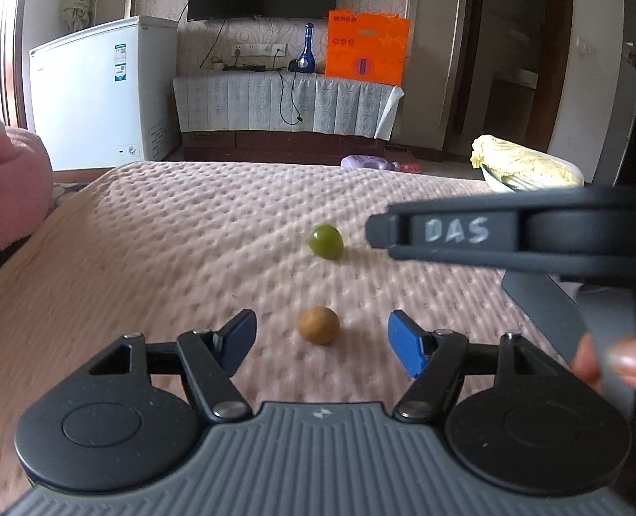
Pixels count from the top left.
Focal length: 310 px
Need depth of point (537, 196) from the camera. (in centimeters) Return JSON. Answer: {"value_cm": 6.1}
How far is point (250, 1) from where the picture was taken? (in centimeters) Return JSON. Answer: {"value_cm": 137.1}
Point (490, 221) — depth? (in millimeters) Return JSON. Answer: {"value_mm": 75}
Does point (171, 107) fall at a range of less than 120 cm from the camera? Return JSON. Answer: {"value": false}
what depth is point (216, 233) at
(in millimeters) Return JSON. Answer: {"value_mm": 274}
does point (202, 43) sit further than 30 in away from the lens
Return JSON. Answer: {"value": true}
